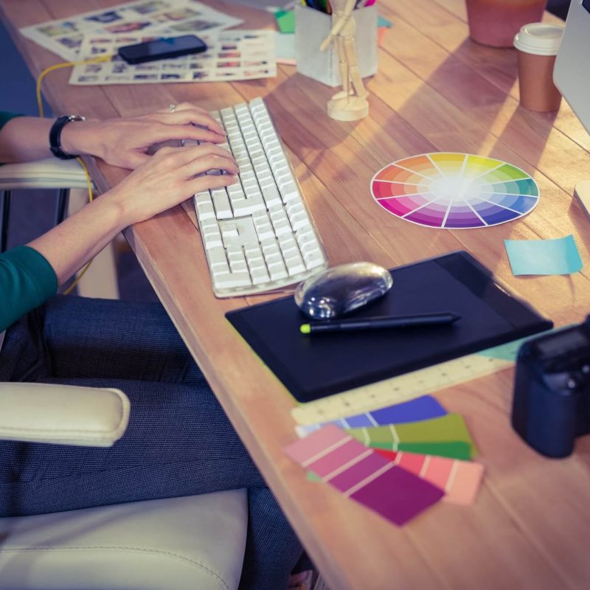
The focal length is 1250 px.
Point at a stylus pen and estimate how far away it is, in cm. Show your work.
Location: (380, 323)
Edge pixels: (299, 329), (460, 317)
Apparent span = sqrt((460 - 299)^2 + (329 - 317)^2) = 161 px
Real span ≈ 16.7 cm
Distance = focal length * real span / apparent span = 1250 * 16.7 / 161 = 129.7 cm
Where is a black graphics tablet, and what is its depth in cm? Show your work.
Location: (389, 346)
Edge pixels: (259, 355), (526, 304)
Apparent span = sqrt((526 - 259)^2 + (355 - 304)^2) = 272 px
Real span ≈ 28.3 cm
Distance = focal length * real span / apparent span = 1250 * 28.3 / 272 = 130.1 cm
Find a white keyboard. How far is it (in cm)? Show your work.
Location: (257, 212)
Edge pixels: (245, 102), (262, 291)
Apparent span = sqrt((262 - 245)^2 + (291 - 102)^2) = 190 px
Real span ≈ 22.6 cm
Distance = focal length * real span / apparent span = 1250 * 22.6 / 190 = 148.7 cm
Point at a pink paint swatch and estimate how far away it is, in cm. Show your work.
Location: (364, 475)
Edge pixels: (298, 441), (428, 506)
Apparent span = sqrt((428 - 298)^2 + (506 - 441)^2) = 145 px
Real span ≈ 13.3 cm
Distance = focal length * real span / apparent span = 1250 * 13.3 / 145 = 114.7 cm
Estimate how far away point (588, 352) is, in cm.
111.6
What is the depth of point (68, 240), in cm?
154.9
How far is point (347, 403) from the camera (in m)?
1.22
